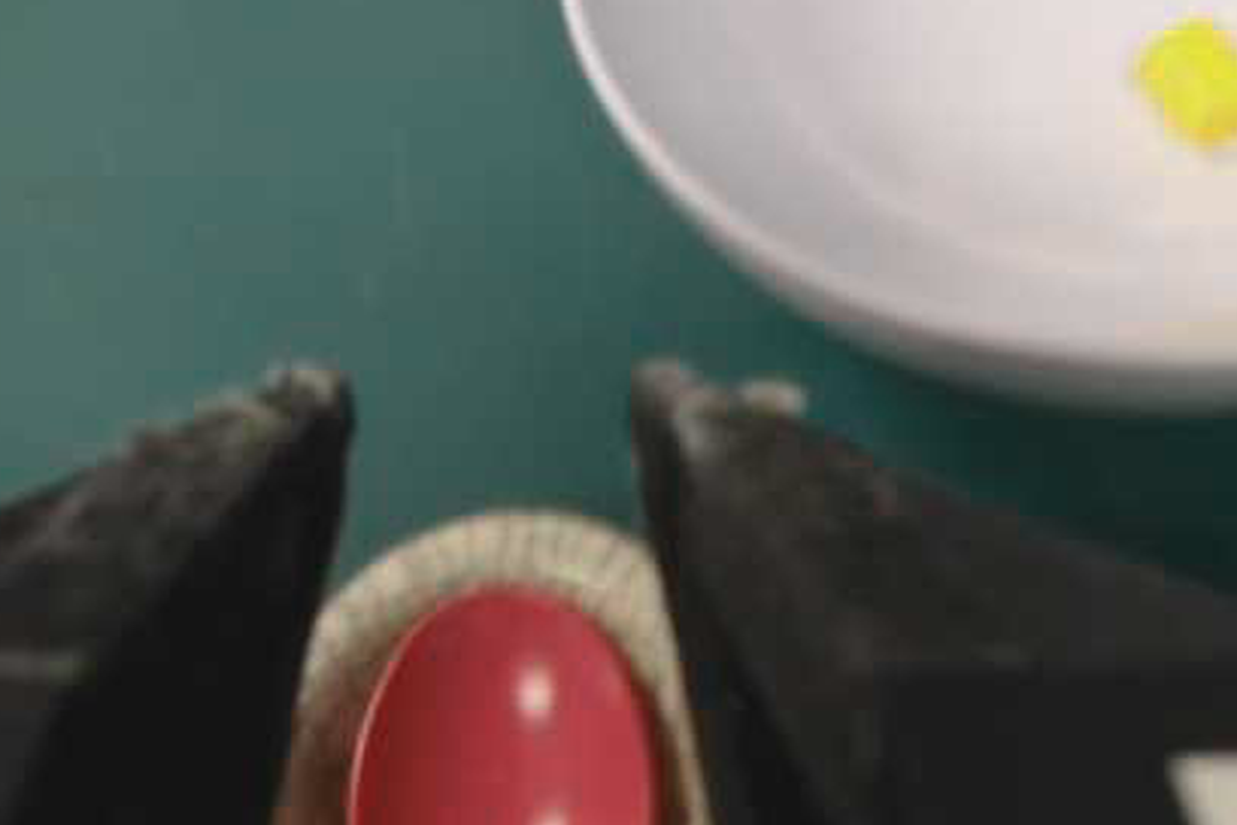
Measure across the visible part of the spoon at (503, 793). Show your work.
Actual span ≈ 3.9 cm
Endpoints: (350, 793), (656, 793)
Apparent span = 656 - 350 = 306 px
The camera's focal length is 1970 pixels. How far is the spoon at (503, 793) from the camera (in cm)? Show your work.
Depth = focal length × actual span / apparent span = 1970 × 3.9 / 306 = 25.1 cm
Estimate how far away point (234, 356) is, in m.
0.32
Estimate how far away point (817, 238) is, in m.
0.28
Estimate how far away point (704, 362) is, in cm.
30.3
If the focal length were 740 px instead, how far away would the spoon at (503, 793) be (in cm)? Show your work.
Depth = focal length × actual span / apparent span = 740 × 3.9 / 306 = 9.4 cm
